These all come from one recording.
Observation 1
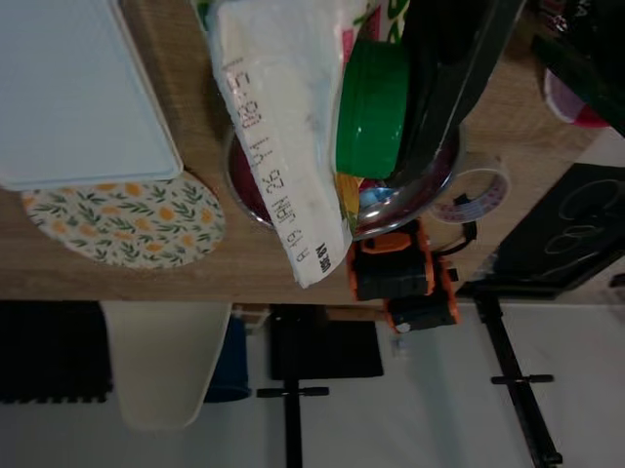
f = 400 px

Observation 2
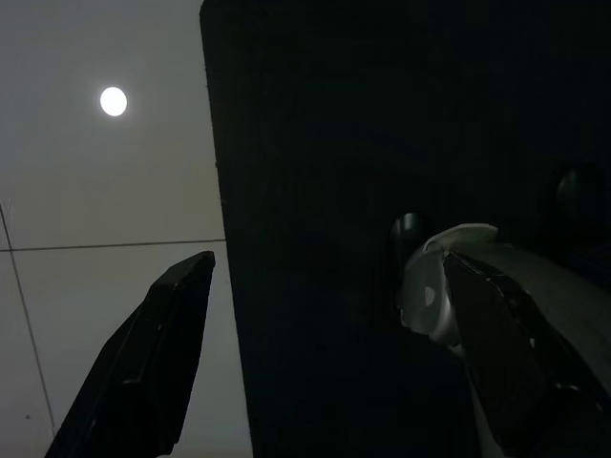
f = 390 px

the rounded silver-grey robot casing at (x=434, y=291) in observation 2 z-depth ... 11 inches.
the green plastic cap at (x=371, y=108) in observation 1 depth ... 3 inches.
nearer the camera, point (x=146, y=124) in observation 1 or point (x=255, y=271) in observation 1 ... Point (x=146, y=124) in observation 1.
